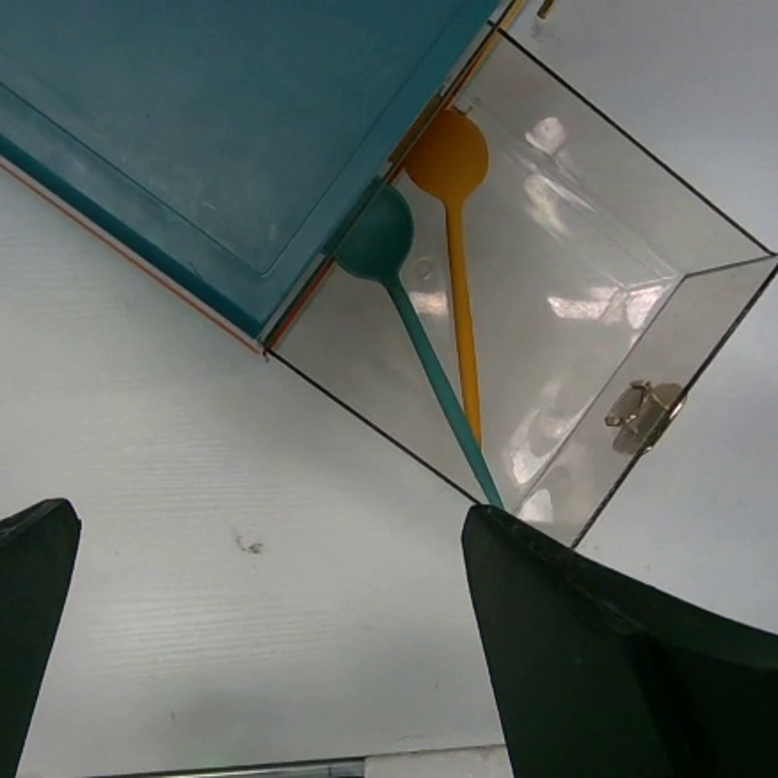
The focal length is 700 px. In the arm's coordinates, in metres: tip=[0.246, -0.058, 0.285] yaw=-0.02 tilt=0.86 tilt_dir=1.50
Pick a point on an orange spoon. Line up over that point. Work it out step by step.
Orange spoon: at (450, 158)
Spot straight below the gripper: (261, 456)
Error right in the picture ≈ 0.086 m
Error up in the picture ≈ 0.143 m
Picture right, in the arm's axes = (cos(yaw), sin(yaw)) = (cos(-0.02), sin(-0.02)) = (1.000, -0.020)
Picture up, in the arm's axes = (-sin(yaw), cos(yaw)) = (0.020, 1.000)
Move = error right × picture right + error up × picture up = 0.086 × (1.000, -0.020) + 0.143 × (0.020, 1.000) = (0.089, 0.141) m
New position = tip + move = (0.246, -0.058) + (0.089, 0.141) = (0.335, 0.083) m
Length of the move = √(0.089² + 0.141²) = 0.167 m
Lined up already (within 0.02 m)? 0.167 ≥ 0.02, so no
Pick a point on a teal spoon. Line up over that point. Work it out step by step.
Teal spoon: at (375, 247)
Spot straight below the gripper: (261, 456)
Error right in the picture ≈ 0.050 m
Error up in the picture ≈ 0.099 m
Picture right, in the arm's axes = (cos(yaw), sin(yaw)) = (cos(-0.02), sin(-0.02)) = (1.000, -0.020)
Picture up, in the arm's axes = (-sin(yaw), cos(yaw)) = (0.020, 1.000)
Move = error right × picture right + error up × picture up = 0.050 × (1.000, -0.020) + 0.099 × (0.020, 1.000) = (0.052, 0.098) m
New position = tip + move = (0.246, -0.058) + (0.052, 0.098) = (0.298, 0.040) m
Length of the move = √(0.052² + 0.098²) = 0.111 m
Lined up already (within 0.02 m)? 0.111 ≥ 0.02, so no
